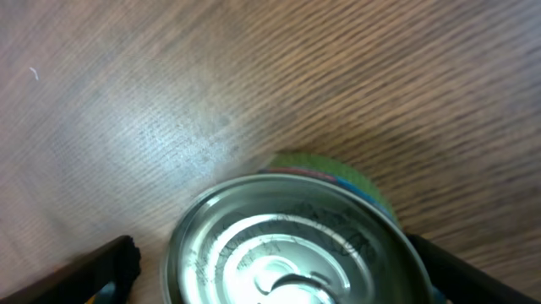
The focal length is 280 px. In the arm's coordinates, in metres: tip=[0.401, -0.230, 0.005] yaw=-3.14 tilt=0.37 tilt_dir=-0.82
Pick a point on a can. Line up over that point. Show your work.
Can: at (288, 236)
Going straight down, the gripper lands at: (268, 249)
Gap right in the image ≈ 0.010 m
Gap up in the image ≈ 0.015 m
Image right, in the arm's axes = (cos(yaw), sin(yaw)) = (cos(-3.14), sin(-3.14)) = (-1.000, -0.002)
Image up, in the arm's axes = (-sin(yaw), cos(yaw)) = (0.002, -1.000)
Move = gap right × image right + gap up × image up = 0.010 × (-1.000, -0.002) + 0.015 × (0.002, -1.000) = (-0.010, -0.015) m
New position = tip + move = (0.401, -0.230) + (-0.010, -0.015) = (0.391, -0.245) m
Distance to move = √((-0.010)² + (-0.015)²) = 0.018 m
Lined up to begin with (within 0.02 m)? 0.018 < 0.02, so yes
